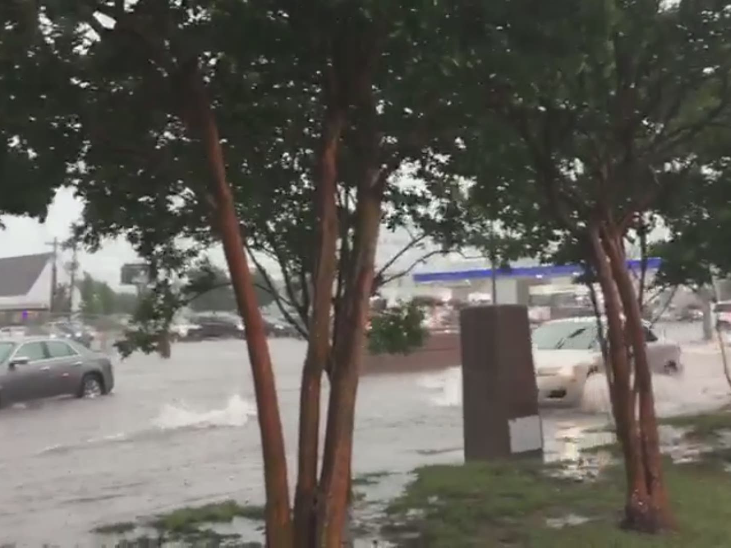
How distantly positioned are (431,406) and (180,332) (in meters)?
10.4

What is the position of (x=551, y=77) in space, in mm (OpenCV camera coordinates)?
(1162, -1229, 6784)

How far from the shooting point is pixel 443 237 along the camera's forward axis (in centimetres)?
948

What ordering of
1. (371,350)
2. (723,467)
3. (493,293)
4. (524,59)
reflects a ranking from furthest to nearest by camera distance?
1. (493,293)
2. (723,467)
3. (371,350)
4. (524,59)

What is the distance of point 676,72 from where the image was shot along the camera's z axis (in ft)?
26.8

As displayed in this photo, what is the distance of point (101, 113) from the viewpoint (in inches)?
259

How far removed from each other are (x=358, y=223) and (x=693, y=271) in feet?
30.3

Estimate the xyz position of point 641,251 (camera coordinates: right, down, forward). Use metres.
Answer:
(3.23, -0.26, 12.71)

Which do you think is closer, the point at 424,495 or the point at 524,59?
the point at 524,59

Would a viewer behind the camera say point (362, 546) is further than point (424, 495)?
No

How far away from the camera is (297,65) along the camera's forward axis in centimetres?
645

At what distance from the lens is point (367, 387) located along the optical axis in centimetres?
2434

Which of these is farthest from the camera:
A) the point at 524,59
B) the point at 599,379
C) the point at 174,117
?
the point at 599,379

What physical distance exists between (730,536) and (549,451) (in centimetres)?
541

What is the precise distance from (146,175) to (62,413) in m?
12.4

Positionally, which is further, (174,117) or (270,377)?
(174,117)

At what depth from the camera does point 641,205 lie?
28.4ft

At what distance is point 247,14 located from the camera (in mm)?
5916

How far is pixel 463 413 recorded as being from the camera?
12.3 m

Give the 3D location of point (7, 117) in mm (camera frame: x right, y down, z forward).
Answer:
(-2031, -886, 6159)

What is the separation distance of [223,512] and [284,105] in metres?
4.13

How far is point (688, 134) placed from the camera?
28.0 feet

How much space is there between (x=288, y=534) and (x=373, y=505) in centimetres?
411
